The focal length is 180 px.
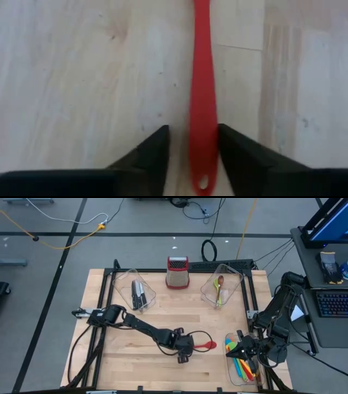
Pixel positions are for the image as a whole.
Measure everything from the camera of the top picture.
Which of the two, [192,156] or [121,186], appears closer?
[121,186]

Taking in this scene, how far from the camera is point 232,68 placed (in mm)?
77

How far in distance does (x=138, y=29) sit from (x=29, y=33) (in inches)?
2.11

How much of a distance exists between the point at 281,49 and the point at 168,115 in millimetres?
57

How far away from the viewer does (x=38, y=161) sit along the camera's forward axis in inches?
2.96

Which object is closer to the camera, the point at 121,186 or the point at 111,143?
the point at 121,186

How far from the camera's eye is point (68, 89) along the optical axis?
81 millimetres

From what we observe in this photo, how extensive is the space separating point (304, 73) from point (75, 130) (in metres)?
0.10

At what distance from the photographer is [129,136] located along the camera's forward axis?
7.5 cm

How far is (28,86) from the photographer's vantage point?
0.08m

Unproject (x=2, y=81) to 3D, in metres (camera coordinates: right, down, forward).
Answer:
(-0.081, -0.009, 0.081)

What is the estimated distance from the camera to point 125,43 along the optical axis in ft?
0.26

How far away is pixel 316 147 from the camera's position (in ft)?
0.25

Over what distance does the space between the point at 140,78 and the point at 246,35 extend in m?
0.05

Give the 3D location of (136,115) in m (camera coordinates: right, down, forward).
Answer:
(-0.017, 0.007, 0.076)

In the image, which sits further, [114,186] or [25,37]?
[25,37]

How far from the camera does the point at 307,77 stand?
7.7 cm
